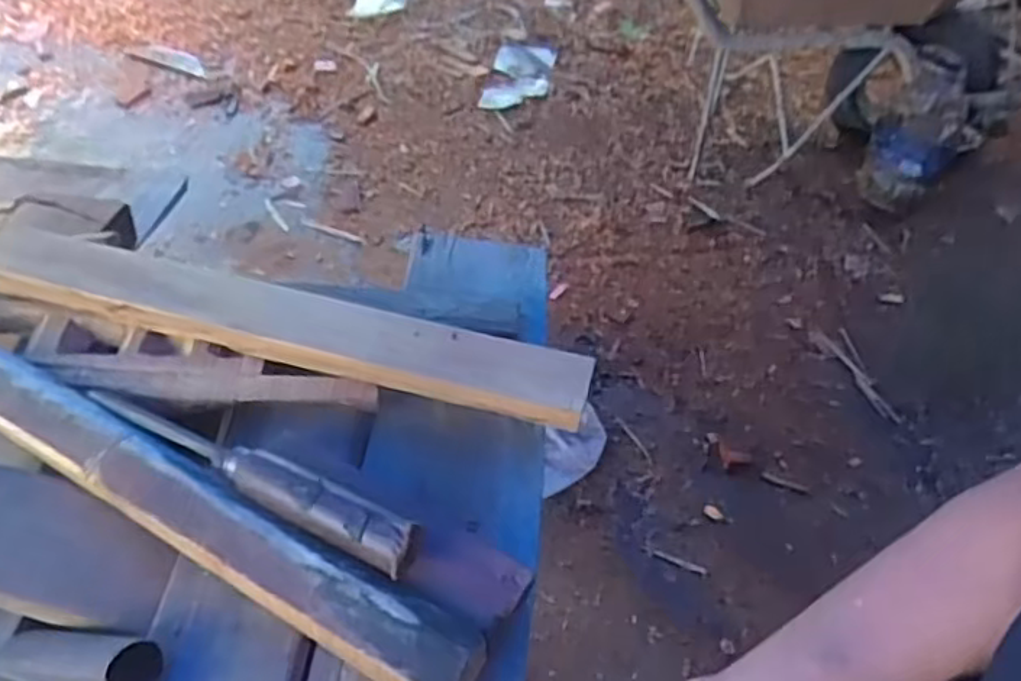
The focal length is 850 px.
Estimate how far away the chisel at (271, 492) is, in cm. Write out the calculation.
Edge pixels: (88, 390), (407, 565)
Actual size ≈ 21.4 cm
Apparent size = √((407 − 88)² + (565 − 390)²) = 364 px
Distance from the camera = focal length × actual size ÷ apparent size = 850 × 21.4 ÷ 364 = 50.0 cm
